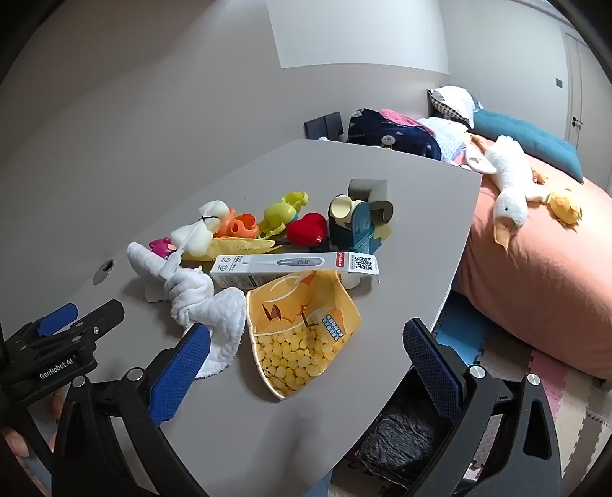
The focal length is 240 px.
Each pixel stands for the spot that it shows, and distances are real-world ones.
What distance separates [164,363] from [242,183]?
0.426 m

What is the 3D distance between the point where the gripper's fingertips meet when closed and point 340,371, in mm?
67

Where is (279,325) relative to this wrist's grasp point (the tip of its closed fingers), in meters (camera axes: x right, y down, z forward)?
(-0.022, 0.016, 0.047)

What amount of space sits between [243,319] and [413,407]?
0.795 m

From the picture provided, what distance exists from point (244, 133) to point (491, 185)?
39.41 inches

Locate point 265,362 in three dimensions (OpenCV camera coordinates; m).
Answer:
(-0.030, 0.077, 0.160)

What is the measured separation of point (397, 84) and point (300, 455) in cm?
138.5

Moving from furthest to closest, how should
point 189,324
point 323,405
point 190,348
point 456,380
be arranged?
point 189,324, point 323,405, point 190,348, point 456,380

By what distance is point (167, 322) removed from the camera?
22.4cm

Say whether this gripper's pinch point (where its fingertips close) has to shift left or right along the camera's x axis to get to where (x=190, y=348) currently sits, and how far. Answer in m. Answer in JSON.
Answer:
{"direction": "left", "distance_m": 0.049}

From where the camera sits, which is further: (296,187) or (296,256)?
(296,187)

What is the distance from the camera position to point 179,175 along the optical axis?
1.381 ft

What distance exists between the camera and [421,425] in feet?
1.930

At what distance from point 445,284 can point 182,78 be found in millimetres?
556

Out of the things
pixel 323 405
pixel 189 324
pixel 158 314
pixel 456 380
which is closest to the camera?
pixel 456 380

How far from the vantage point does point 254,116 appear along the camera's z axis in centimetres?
48.7

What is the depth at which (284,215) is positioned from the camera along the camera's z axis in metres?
0.276

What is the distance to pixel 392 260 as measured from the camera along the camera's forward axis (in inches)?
9.28

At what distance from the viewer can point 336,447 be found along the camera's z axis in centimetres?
12.2

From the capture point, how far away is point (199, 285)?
203mm

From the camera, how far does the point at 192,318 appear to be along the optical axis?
192mm

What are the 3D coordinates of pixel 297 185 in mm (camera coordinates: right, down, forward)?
(-15, -122, 388)

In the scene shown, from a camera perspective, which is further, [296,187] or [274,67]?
[274,67]

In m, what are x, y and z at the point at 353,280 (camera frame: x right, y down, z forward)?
(0.043, 0.021, 0.212)

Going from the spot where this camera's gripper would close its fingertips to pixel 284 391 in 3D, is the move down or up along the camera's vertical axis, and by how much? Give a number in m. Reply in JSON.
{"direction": "down", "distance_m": 0.059}

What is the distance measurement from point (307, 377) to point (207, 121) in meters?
0.505
